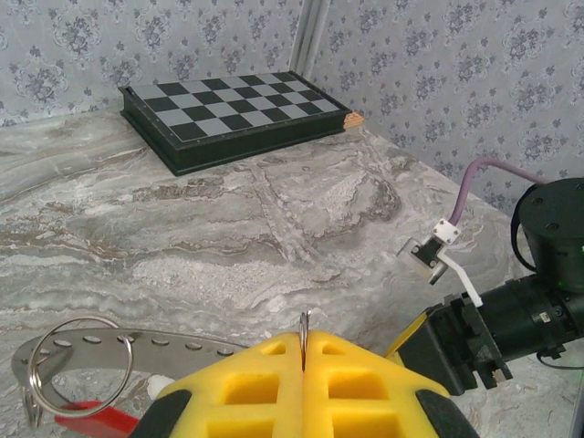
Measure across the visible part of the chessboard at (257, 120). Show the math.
Actual size ≈ 36.6 cm
Edge pixels: (138, 132), (350, 112)
Size in the image = sqrt((350 - 138)^2 + (132 - 112)^2) = 213 px
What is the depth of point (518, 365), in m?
0.391
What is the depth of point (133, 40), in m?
0.562
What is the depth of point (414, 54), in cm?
70.1
